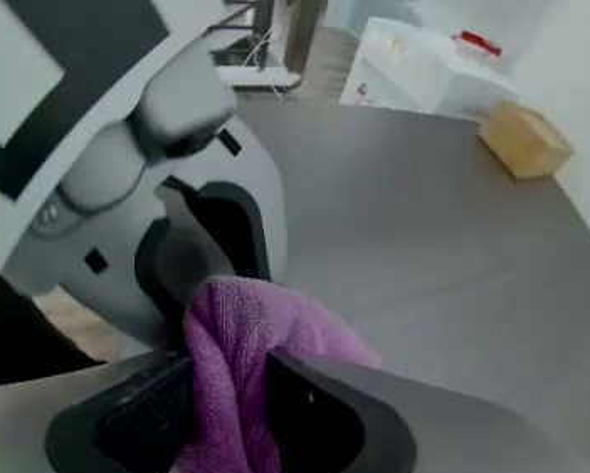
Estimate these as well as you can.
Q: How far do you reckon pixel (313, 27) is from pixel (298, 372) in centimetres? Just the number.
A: 210.9
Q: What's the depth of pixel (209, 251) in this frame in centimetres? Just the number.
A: 17.8
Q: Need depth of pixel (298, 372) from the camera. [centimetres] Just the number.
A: 6.5
